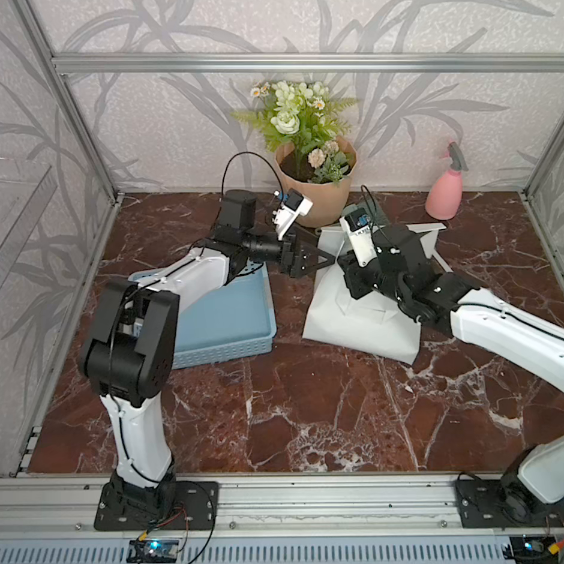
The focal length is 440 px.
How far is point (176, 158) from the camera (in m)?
1.19
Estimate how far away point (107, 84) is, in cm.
102.2
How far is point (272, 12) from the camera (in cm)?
90.4
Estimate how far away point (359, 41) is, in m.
0.95
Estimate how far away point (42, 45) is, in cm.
91.0
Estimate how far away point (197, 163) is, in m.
1.21
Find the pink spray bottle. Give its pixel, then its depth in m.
(444, 202), 1.146 m
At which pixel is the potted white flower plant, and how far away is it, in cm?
(304, 123), 94.3 cm
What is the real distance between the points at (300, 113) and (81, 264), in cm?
68.5
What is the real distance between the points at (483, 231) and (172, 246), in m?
0.81
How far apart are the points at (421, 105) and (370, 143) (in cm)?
16.0
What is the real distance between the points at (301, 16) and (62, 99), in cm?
57.2
